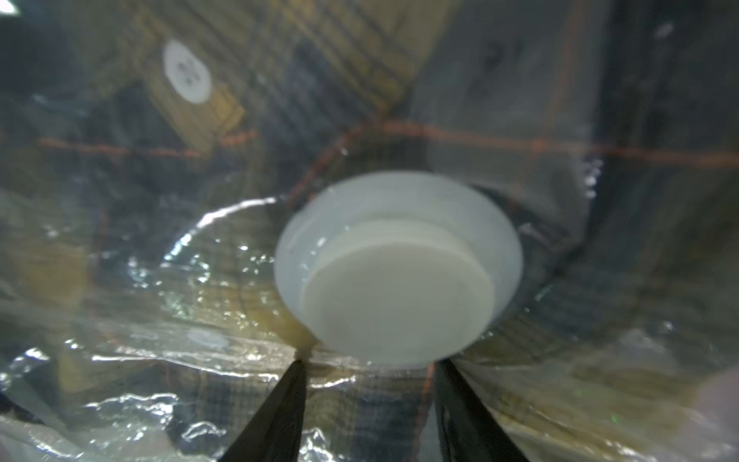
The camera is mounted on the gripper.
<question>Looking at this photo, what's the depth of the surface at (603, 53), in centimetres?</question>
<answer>4.2 centimetres</answer>
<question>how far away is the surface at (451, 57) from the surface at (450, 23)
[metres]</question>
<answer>0.005 metres</answer>
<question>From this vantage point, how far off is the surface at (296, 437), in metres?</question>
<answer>0.085 metres</answer>
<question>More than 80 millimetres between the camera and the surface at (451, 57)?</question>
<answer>no</answer>
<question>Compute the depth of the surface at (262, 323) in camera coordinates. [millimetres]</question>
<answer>87 millimetres</answer>
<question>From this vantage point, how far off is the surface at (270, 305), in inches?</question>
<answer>3.2 inches</answer>
